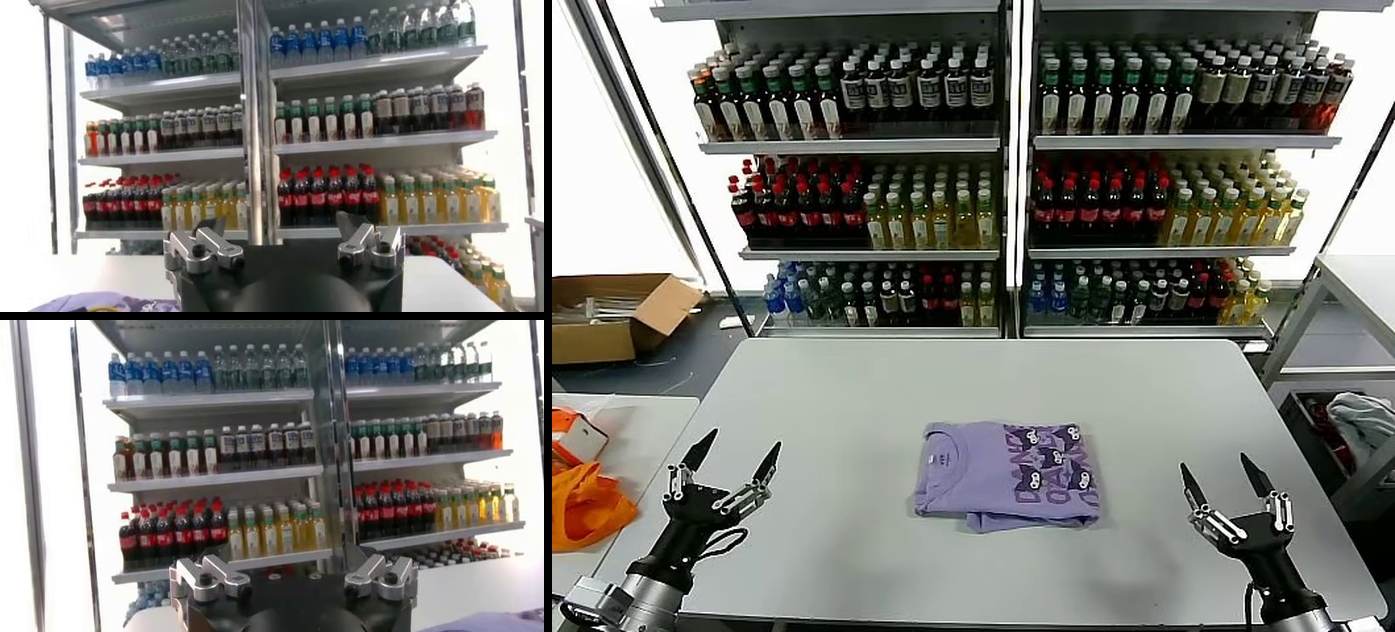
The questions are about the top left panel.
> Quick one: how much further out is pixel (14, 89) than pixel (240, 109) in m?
around 0.8 metres
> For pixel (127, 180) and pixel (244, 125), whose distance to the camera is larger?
pixel (127, 180)
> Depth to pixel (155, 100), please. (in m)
around 1.5 metres
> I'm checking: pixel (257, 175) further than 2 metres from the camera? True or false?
false
